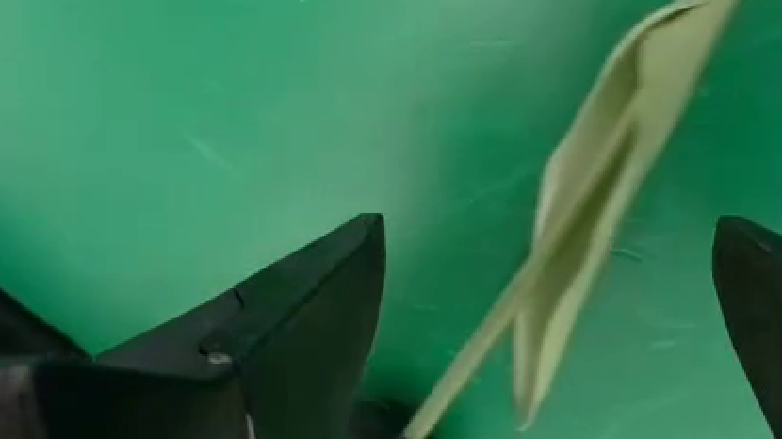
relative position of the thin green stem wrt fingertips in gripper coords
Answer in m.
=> right: 0.018 metres, up: 0.012 metres and forward: 0.014 metres
